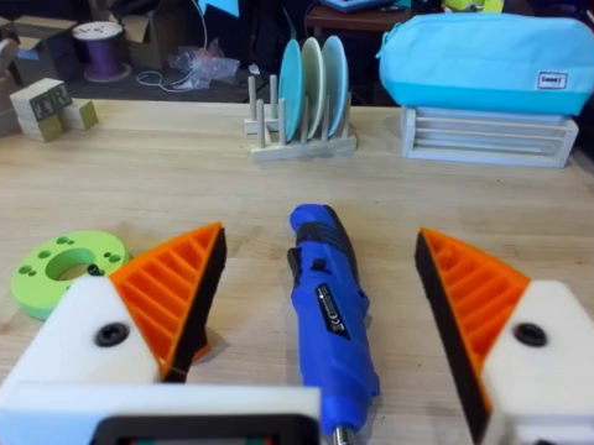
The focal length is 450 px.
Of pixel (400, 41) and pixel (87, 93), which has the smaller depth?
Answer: Pixel (400, 41).
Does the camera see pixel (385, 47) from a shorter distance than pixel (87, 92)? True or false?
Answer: True.
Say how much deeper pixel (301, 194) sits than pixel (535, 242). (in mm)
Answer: Approx. 63 mm.
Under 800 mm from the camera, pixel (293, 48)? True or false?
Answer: True.
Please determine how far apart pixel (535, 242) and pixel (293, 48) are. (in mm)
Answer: Approx. 328 mm.
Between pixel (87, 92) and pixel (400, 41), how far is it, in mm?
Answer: Approx. 2986 mm.
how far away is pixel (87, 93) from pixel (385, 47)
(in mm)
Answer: Approx. 2950 mm.
